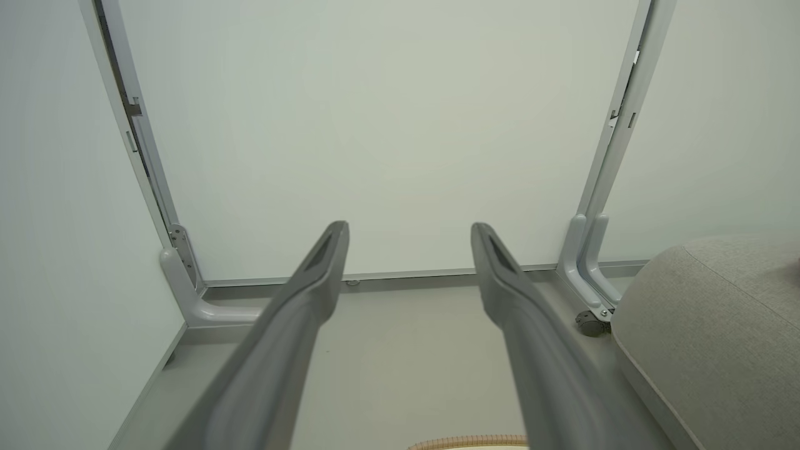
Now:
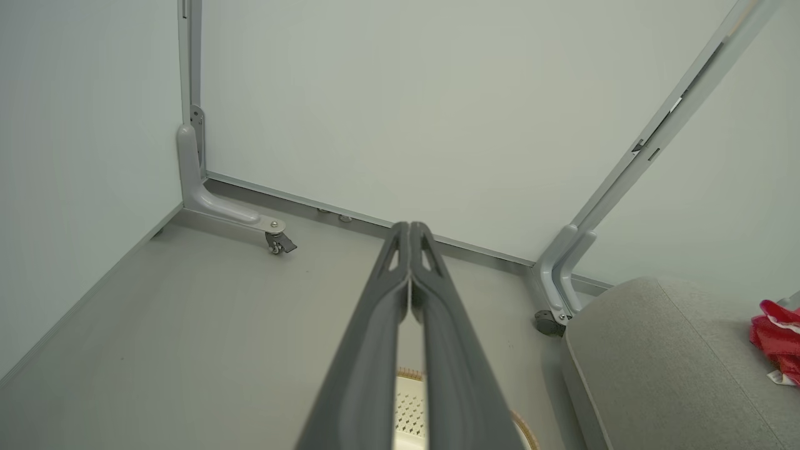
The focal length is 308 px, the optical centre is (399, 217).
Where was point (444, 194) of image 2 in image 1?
[439, 227]
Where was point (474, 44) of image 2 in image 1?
[413, 81]
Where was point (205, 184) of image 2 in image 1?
[204, 295]
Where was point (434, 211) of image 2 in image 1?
[435, 247]
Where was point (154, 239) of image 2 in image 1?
[166, 367]
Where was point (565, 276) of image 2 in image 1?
[592, 268]
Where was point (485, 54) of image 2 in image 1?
[428, 87]
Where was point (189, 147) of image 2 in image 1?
[176, 268]
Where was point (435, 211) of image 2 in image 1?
[436, 246]
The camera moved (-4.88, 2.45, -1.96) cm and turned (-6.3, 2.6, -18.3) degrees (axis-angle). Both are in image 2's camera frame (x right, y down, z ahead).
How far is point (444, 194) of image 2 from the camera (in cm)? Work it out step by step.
In image 1: (439, 227)
Lens distortion: small
With the camera's turn undone = (439, 227) rotated by (6.3, -2.6, 18.3) degrees = (425, 203)
Disparity in x = 425 - 444 = -19 px
Pixels from centre = 425 - 399 = 26 px
Depth = (focal length * move right - pixels from centre * move ahead) / disparity = (308 * (-4.88) - 26 * (-1.96)) / (-19) = (-1503.04 - (-50.96)) / (-19) = -1452.08 / (-19) = 76.4 cm
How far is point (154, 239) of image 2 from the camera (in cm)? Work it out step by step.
In image 1: (166, 367)
Lens distortion: too large to triangulate
Depth by eye: about 63.4 cm
